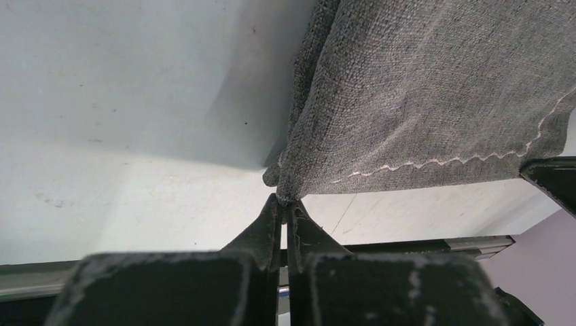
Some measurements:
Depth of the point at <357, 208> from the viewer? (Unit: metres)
0.235
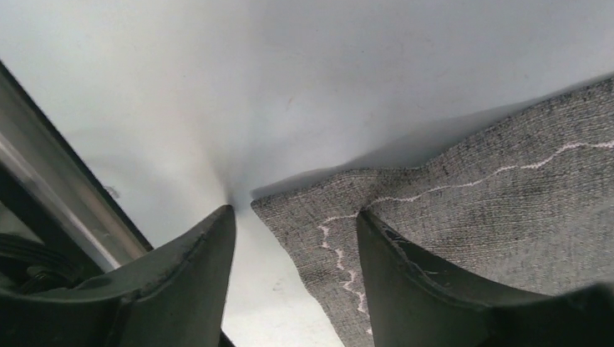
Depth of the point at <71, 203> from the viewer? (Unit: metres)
0.149
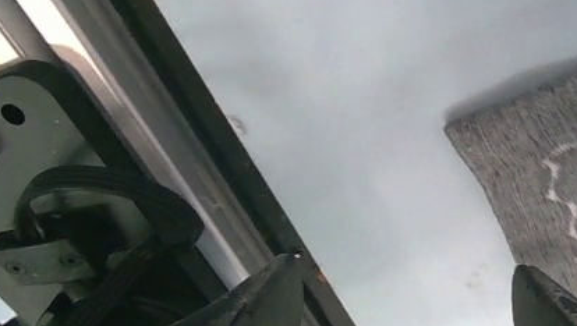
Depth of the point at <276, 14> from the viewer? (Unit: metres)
0.156
